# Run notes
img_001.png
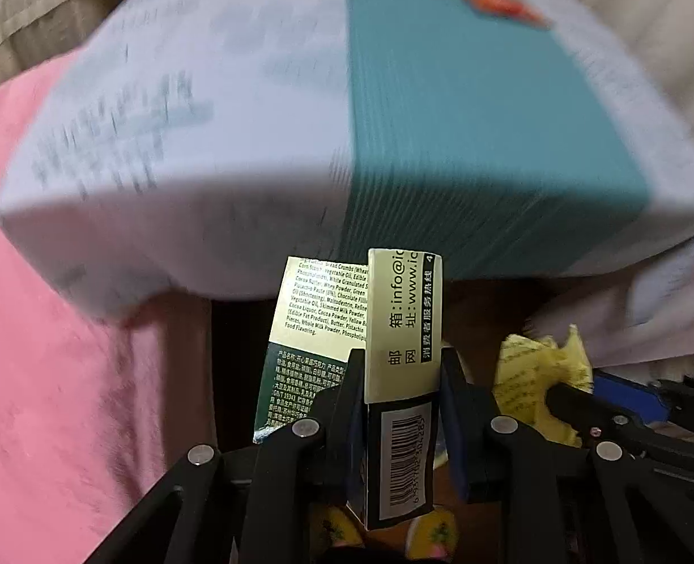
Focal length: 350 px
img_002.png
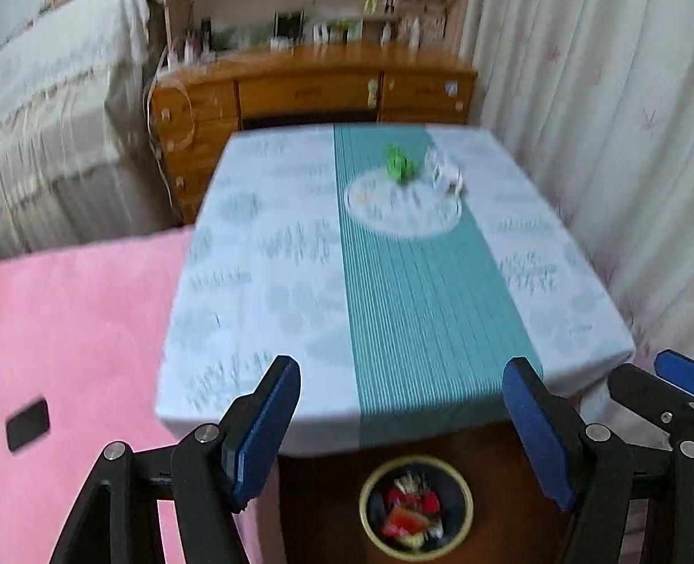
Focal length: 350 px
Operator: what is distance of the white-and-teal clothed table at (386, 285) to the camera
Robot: Roughly 48.6 centimetres
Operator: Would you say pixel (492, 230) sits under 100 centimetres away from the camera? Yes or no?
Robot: Yes
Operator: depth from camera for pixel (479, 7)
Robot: Roughly 93.7 centimetres
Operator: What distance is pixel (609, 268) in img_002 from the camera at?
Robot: Roughly 59.5 centimetres
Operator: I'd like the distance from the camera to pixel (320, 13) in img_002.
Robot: Roughly 124.7 centimetres
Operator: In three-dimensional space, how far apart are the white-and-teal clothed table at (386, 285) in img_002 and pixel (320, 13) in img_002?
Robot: Roughly 145.9 centimetres
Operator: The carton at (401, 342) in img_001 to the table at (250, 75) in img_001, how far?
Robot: Roughly 19.2 centimetres
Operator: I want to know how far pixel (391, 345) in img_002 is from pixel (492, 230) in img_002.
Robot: Roughly 29.1 centimetres
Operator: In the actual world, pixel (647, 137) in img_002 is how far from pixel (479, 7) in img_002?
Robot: Roughly 93.4 centimetres
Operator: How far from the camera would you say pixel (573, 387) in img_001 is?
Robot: Roughly 13.1 centimetres
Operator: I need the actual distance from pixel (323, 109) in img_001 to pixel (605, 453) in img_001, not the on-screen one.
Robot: Roughly 19.8 centimetres
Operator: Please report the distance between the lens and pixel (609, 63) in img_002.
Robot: Roughly 45.7 centimetres
